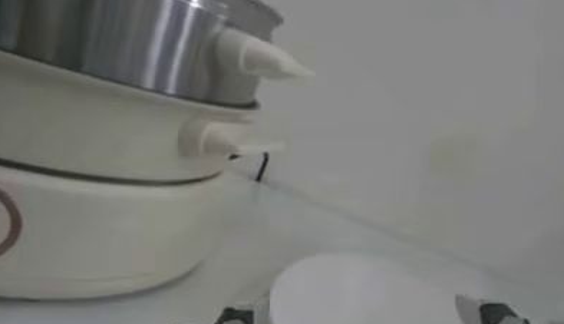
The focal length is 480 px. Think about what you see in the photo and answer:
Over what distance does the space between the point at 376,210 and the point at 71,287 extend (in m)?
0.481

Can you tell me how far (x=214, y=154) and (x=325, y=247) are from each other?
0.280 meters

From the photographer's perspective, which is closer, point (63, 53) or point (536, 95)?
point (63, 53)

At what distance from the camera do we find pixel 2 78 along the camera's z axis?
0.263 meters

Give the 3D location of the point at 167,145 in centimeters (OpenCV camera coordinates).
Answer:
(-7.0, -1.0, 31.1)

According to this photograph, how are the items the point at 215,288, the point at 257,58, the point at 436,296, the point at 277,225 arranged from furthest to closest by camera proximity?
the point at 277,225
the point at 436,296
the point at 215,288
the point at 257,58

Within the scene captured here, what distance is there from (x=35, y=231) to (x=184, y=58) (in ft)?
0.431

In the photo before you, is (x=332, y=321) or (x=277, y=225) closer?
(x=332, y=321)

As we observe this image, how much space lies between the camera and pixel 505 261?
0.667 meters

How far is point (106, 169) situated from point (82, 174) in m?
0.013

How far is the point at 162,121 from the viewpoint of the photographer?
0.300 metres

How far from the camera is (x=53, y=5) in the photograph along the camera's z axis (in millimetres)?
258

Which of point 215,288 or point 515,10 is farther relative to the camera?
point 515,10

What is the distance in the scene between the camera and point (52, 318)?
0.301 metres

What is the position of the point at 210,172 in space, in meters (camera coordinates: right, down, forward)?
(-0.051, 0.008, 0.357)

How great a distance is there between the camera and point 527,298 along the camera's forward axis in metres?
0.596

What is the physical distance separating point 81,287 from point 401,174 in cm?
48.8

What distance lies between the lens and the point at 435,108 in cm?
67.0

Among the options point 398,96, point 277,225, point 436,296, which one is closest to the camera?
point 436,296

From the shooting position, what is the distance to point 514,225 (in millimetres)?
659

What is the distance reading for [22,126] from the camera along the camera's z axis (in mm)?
273

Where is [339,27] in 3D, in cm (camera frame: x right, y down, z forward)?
(8.4, -19.1, 69.0)

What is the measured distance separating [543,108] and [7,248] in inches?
25.15
